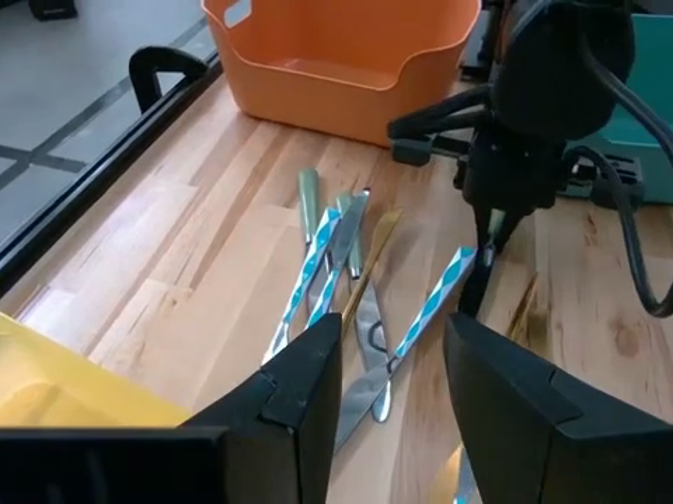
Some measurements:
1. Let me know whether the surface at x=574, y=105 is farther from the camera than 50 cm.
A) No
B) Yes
A
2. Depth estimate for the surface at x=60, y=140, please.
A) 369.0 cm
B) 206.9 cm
B
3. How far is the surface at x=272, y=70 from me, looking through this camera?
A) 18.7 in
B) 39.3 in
A
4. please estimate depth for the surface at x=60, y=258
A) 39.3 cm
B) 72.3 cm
A
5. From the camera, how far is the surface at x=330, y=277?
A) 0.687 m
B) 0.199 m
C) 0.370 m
C
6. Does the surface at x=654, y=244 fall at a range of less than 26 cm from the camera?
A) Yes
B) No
B
